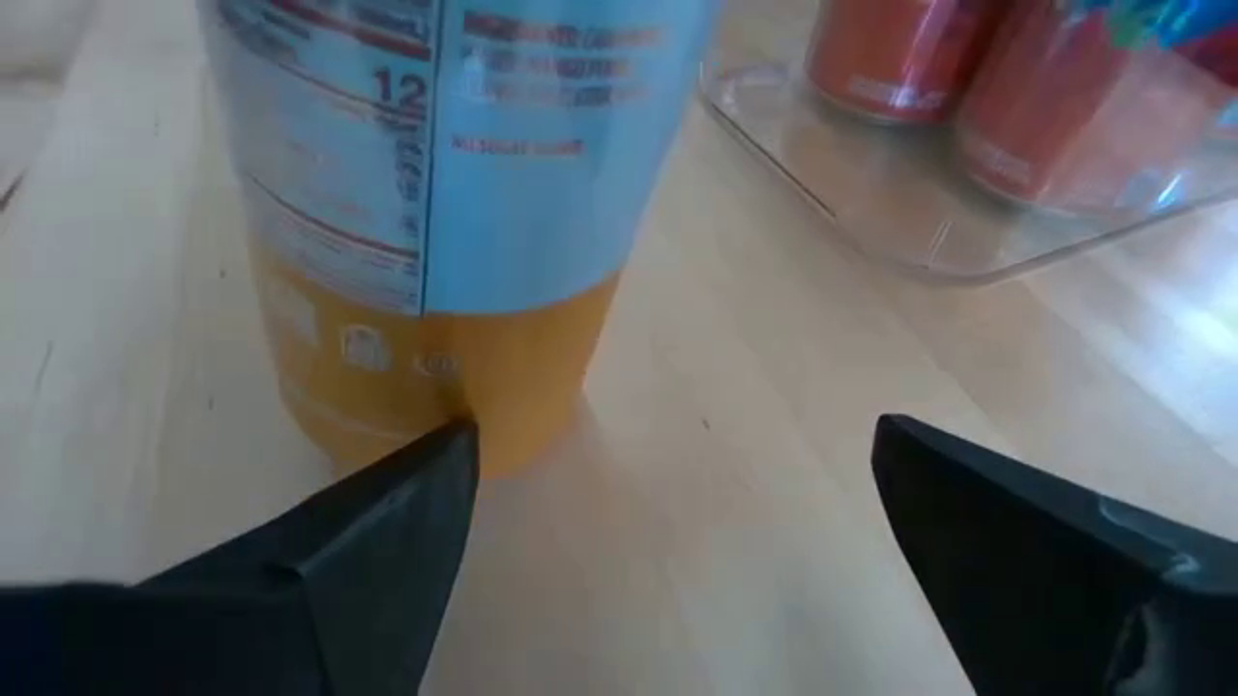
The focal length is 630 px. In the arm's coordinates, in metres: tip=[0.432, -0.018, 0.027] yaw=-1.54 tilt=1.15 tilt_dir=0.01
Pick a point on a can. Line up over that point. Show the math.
Can: pixel (436, 213)
Where the gripper would land: (665, 541)
Error right in the image: about -0.036 m
Error up in the image: about 0.003 m
Image right, in the arm's axes = (cos(yaw), sin(yaw)) = (cos(-1.54), sin(-1.54)) = (0.031, -1.000)
Image up, in the arm's axes = (-sin(yaw), cos(yaw)) = (1.000, 0.031)
Move = error right * image right + error up * image up = -0.036 * (0.031, -1.000) + 0.003 * (1.000, 0.031) = (0.002, 0.036) m
Goal = tip + move = (0.432, -0.018) + (0.002, 0.036) = (0.434, 0.018) m
Distance to move = sqrt(0.002^2 + 0.036^2) = 0.036 m
Already lined up (within 0.02 m)? 0.036 >= 0.02, so no
